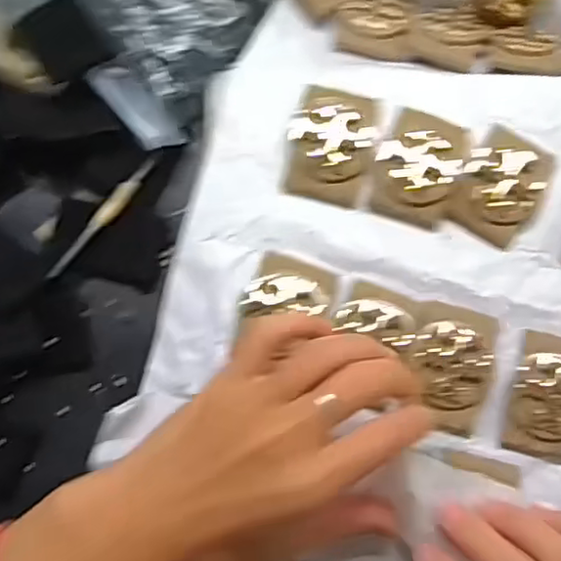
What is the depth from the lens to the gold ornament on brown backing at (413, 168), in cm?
33.9
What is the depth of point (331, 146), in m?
0.333
